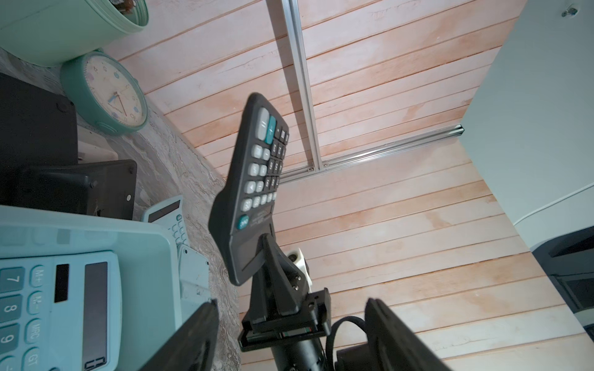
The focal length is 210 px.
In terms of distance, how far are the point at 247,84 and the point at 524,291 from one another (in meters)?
0.933

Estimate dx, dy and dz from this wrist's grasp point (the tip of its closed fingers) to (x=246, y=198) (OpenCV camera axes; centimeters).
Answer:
(-3.4, -4.5, 5.9)

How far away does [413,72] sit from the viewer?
59.7cm

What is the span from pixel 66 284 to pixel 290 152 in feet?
2.157

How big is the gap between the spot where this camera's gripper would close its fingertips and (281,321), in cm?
12.3

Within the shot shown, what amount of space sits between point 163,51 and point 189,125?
188mm

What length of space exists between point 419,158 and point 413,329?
0.550 m

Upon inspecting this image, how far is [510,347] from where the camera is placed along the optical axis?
546mm

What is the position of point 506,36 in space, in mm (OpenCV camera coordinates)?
(575, -384, 555)

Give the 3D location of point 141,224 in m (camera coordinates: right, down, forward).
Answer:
(-0.158, 0.034, 0.219)

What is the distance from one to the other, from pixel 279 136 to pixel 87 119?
1.142 ft

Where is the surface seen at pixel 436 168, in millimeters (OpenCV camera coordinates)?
(543, -77, 776)

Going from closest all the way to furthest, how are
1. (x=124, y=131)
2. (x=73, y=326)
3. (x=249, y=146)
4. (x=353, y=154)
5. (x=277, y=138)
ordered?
(x=249, y=146), (x=277, y=138), (x=73, y=326), (x=124, y=131), (x=353, y=154)

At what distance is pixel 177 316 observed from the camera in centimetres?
23.7

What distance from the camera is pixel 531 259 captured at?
0.610 m

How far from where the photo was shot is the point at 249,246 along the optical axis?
177mm

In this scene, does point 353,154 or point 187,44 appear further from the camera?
point 353,154

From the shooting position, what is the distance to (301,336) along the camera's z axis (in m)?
0.197

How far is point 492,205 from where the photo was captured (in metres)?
0.688

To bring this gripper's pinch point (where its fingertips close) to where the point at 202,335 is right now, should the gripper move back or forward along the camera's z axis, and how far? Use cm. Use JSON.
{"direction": "back", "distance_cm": 2.0}

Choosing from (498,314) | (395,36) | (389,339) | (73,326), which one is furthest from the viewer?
(498,314)

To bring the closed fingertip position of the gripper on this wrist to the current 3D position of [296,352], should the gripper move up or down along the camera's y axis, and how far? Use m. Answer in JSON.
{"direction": "down", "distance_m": 0.097}

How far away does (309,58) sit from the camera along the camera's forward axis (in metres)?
0.512

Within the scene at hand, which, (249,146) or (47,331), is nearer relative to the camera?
(249,146)

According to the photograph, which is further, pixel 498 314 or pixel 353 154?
pixel 353 154

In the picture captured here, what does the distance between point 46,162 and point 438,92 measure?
913mm

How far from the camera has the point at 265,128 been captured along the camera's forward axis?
147 mm
